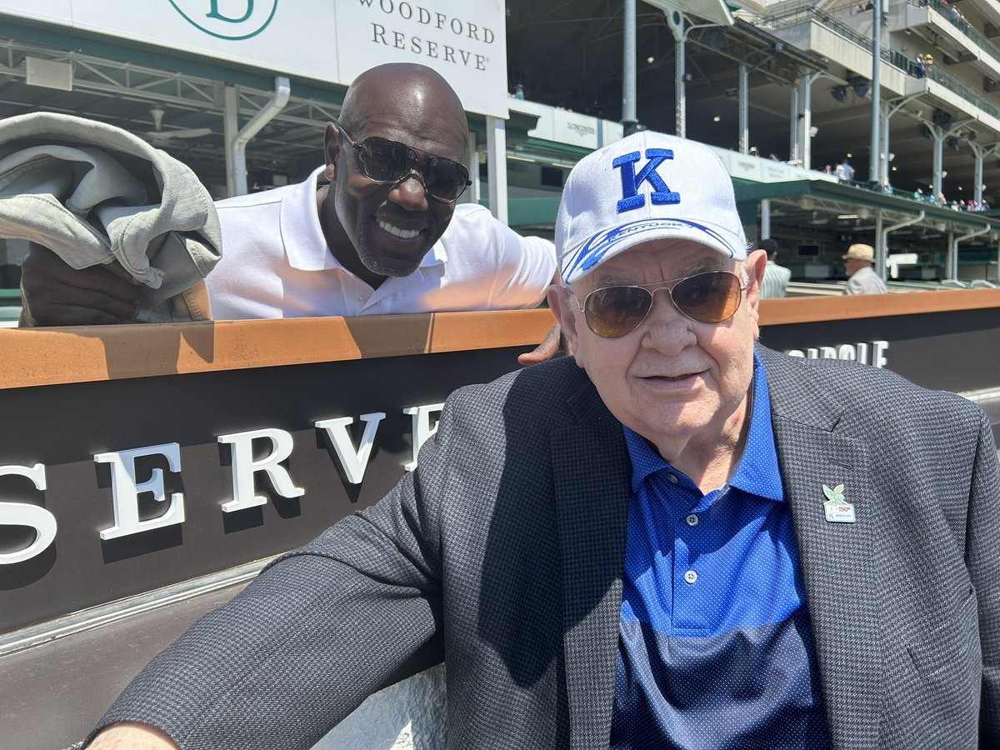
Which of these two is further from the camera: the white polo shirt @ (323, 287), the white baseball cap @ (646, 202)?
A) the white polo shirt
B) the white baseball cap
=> A
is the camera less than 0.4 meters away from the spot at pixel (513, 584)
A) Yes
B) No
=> B
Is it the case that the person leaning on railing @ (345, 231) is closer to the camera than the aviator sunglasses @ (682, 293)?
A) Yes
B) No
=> B
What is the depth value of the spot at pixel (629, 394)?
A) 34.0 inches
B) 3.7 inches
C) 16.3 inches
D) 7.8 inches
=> A
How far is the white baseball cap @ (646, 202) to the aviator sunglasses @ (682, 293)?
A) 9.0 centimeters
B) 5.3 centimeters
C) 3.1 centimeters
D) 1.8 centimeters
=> A
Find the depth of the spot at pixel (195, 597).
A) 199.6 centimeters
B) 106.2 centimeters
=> B
